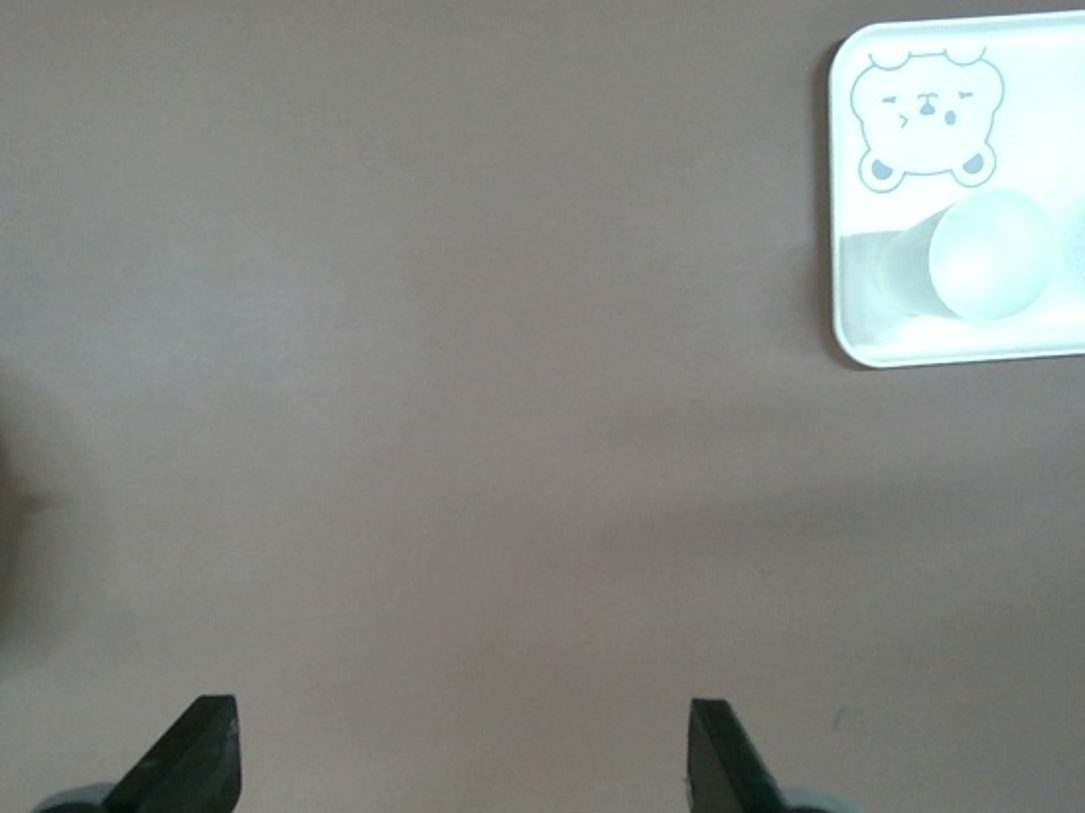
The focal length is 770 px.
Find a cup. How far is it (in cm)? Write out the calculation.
Pixel: (981, 259)
Opposite edges: (943, 209), (1001, 317)
Size in pixels = sqrt((1001 - 943)^2 + (317 - 209)^2) = 123 px
Physical size ≈ 7.3 cm
Distance from the camera = focal length * physical size / size in pixels = 770 * 7.3 / 123 = 45.7 cm
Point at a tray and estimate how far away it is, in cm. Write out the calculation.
Pixel: (985, 131)
Opposite edges: (981, 19), (988, 358)
Size in pixels = sqrt((988 - 981)^2 + (358 - 19)^2) = 339 px
Physical size ≈ 22.0 cm
Distance from the camera = focal length * physical size / size in pixels = 770 * 22.0 / 339 = 50.0 cm
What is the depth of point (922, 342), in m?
0.521
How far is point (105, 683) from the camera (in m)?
0.546
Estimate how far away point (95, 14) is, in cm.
49.0
